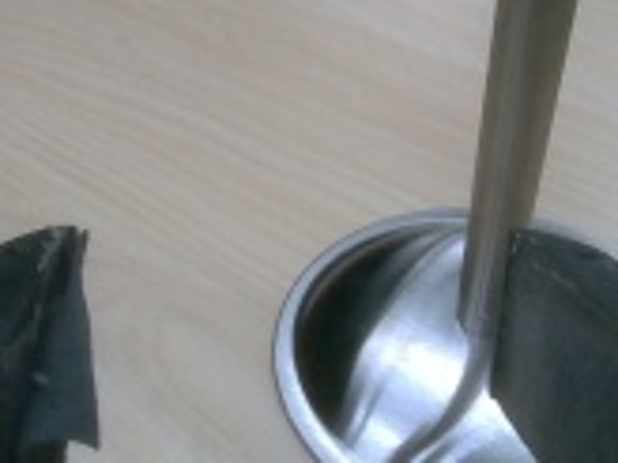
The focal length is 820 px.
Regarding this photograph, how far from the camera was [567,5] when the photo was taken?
200 millimetres

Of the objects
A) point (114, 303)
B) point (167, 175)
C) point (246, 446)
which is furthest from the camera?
point (167, 175)

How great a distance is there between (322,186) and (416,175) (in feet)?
0.139

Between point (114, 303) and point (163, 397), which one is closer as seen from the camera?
point (163, 397)

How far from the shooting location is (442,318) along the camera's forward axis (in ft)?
1.010

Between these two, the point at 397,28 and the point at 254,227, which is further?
the point at 397,28

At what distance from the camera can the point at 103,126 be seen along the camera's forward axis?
0.410 metres

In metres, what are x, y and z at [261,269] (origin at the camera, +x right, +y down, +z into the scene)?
(-0.020, 0.016, 0.338)

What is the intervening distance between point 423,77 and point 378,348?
0.591 ft

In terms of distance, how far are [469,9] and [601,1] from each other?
71 millimetres

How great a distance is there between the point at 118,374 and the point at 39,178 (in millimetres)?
127

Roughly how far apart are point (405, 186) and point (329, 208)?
3.6 centimetres

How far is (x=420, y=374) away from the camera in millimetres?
293

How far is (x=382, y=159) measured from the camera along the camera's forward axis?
1.261 feet

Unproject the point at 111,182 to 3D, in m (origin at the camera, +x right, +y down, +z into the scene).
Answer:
(-0.094, -0.023, 0.380)

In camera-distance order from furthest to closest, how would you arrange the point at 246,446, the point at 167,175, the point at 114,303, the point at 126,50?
the point at 126,50 > the point at 167,175 > the point at 114,303 > the point at 246,446

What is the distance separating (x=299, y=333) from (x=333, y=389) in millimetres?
28

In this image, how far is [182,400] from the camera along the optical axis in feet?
0.961

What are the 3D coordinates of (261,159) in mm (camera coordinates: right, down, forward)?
(-23, -34, 387)

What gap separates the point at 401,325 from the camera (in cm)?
30.7

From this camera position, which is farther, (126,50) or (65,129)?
(126,50)

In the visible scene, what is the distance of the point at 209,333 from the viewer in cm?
31.5

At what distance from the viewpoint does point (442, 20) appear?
467 millimetres
